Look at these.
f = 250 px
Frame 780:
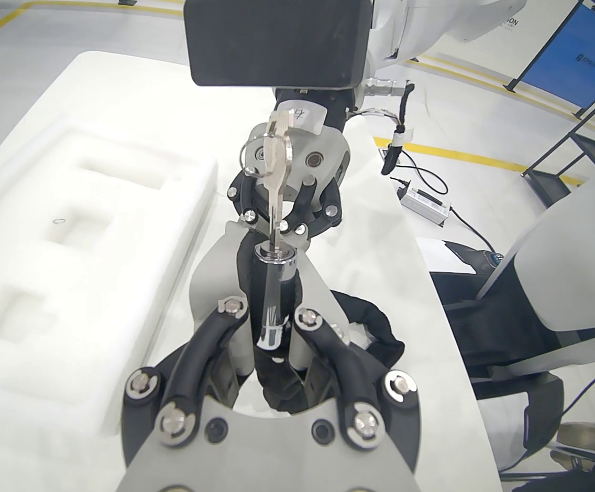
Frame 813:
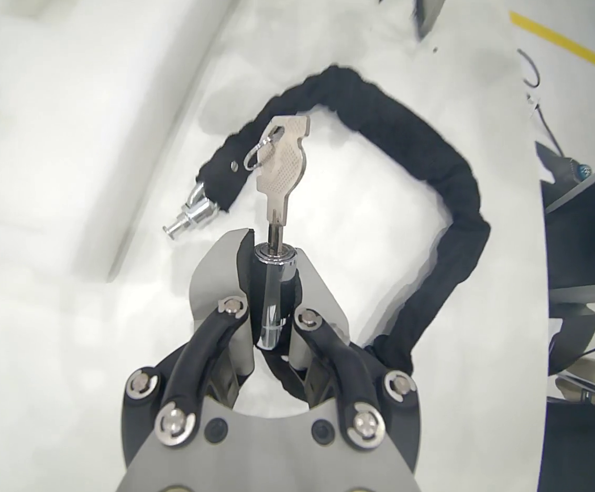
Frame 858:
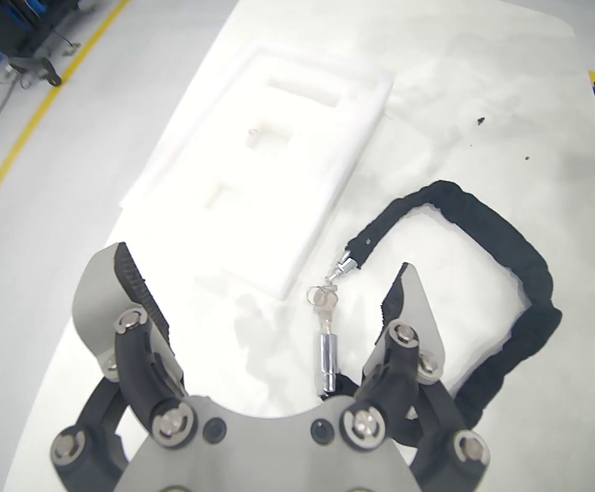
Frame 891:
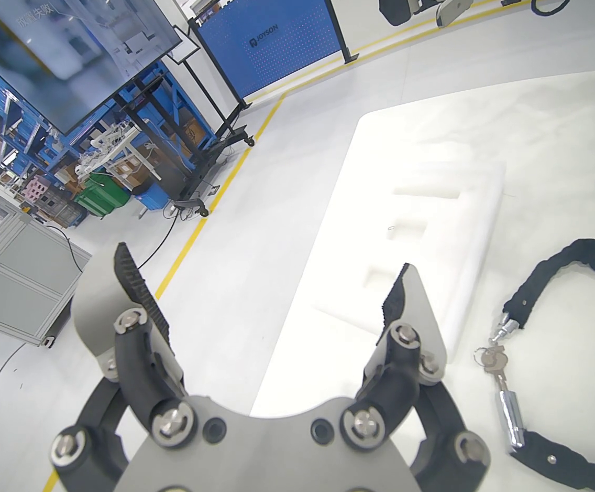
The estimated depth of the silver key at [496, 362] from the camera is 27.5 cm.
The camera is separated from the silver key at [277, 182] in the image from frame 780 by 10.2 cm.
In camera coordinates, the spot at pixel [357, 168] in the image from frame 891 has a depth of 58.1 cm.
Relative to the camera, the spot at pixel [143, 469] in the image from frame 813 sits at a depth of 4.6 cm.
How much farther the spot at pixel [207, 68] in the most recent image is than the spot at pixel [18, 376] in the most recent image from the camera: 127.2 cm.
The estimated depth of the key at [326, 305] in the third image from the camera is 25.9 cm.
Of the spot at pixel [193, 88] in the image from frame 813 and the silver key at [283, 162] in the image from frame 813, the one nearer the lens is the silver key at [283, 162] in the image from frame 813.
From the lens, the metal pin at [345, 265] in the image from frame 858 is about 26.5 cm away.
